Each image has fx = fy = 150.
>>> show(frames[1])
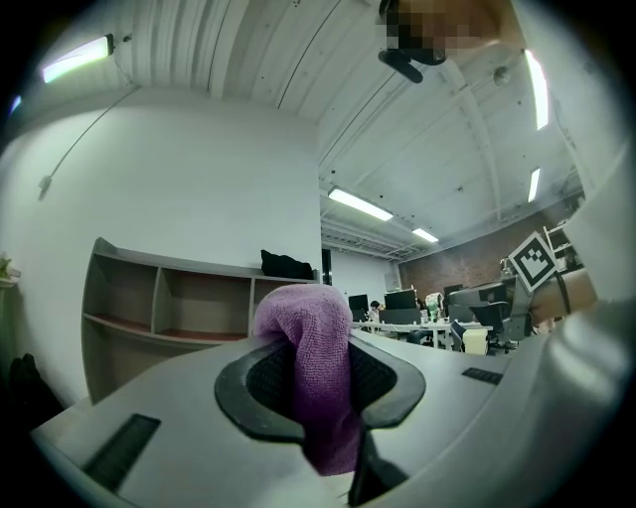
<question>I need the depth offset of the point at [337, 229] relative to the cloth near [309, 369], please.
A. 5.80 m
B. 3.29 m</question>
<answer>B</answer>
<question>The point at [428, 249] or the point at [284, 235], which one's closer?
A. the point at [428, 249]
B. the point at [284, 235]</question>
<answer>B</answer>
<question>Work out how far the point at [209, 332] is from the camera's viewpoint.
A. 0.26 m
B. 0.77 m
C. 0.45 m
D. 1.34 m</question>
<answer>C</answer>
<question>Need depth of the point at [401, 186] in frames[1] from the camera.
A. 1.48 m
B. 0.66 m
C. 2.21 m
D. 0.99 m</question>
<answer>C</answer>
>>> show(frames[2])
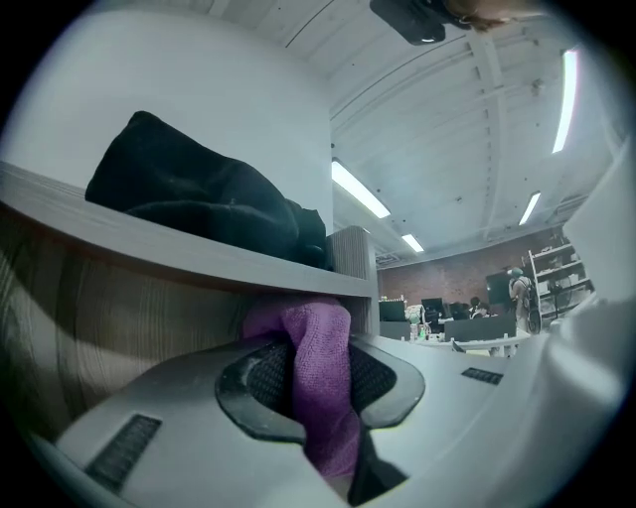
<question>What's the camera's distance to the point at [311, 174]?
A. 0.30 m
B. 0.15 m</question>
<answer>A</answer>
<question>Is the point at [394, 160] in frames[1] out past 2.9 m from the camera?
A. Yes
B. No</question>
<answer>B</answer>
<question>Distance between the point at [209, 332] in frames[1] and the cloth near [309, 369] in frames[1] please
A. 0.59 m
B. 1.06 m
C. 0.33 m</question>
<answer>A</answer>
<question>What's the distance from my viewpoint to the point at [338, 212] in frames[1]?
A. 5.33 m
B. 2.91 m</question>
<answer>B</answer>
